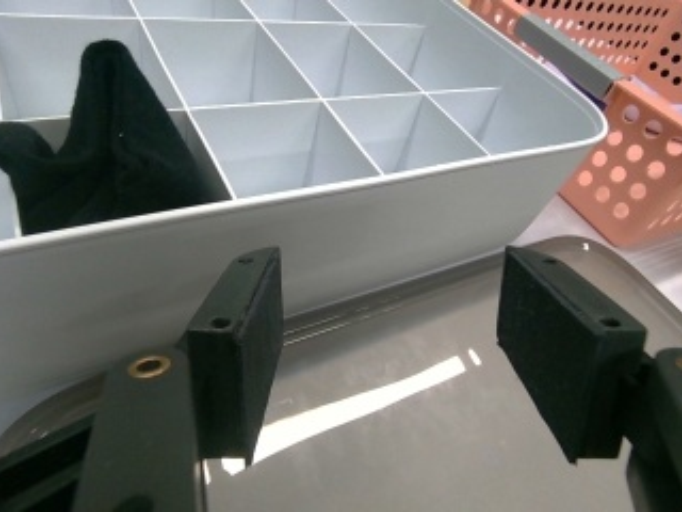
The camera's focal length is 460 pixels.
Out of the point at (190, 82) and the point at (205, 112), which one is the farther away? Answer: The point at (190, 82).
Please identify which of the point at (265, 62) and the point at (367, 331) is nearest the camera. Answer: The point at (367, 331).
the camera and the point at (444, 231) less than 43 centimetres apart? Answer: Yep.
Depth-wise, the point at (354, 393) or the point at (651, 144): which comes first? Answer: The point at (354, 393).
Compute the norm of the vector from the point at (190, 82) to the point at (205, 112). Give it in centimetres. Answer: About 8.7 centimetres.
